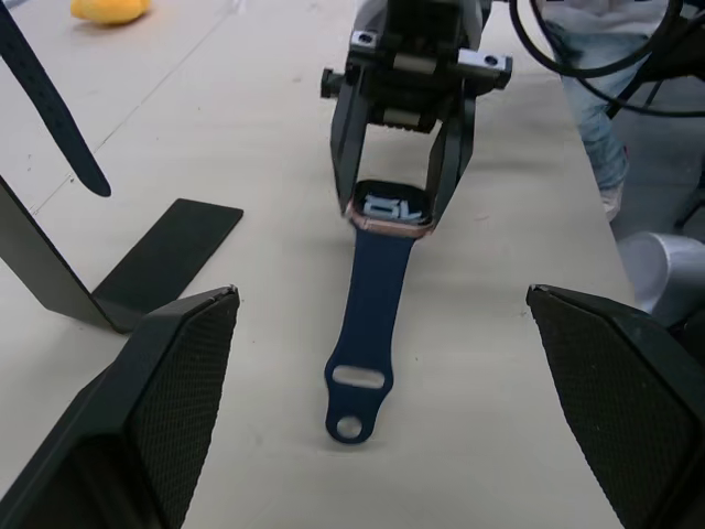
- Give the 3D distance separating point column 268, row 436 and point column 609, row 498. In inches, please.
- 5.8 inches
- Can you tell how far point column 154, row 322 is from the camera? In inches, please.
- 2.9 inches
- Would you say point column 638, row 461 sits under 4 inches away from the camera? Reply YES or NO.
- YES
